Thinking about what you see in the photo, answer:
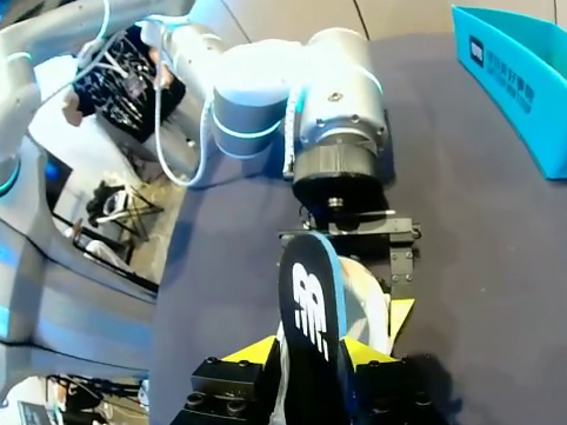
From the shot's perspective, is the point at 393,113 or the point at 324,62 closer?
the point at 324,62

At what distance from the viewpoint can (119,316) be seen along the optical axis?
0.542m

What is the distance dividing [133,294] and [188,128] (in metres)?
1.004

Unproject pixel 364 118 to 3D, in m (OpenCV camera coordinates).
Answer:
(0.075, -0.094, 0.220)

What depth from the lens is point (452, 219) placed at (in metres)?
0.233

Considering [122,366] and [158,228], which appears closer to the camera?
[122,366]

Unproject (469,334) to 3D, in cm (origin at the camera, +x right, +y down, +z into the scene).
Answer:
(17.6, 11.1, 16.4)

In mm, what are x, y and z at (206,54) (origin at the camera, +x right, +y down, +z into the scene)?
(-132, -262, 334)

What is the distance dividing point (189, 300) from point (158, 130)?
0.391 m

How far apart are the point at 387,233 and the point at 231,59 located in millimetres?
261

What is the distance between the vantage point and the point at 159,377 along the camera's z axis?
12.10 inches

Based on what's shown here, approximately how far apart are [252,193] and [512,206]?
1.247ft

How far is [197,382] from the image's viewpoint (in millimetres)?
71

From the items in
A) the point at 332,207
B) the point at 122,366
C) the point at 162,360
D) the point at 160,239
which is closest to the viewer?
the point at 332,207

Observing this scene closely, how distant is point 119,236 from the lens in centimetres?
228.6

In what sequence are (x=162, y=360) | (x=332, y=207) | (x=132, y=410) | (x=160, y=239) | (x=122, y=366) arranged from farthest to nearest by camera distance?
(x=160, y=239) → (x=132, y=410) → (x=122, y=366) → (x=162, y=360) → (x=332, y=207)

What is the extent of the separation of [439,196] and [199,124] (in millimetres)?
1387

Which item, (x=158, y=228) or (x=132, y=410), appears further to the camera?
(x=158, y=228)

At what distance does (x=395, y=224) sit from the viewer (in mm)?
197

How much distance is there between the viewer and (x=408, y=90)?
0.381 meters

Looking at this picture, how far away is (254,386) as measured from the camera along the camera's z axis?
6.9 centimetres

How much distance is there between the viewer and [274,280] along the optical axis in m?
0.301

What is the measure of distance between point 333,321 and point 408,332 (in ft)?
0.467
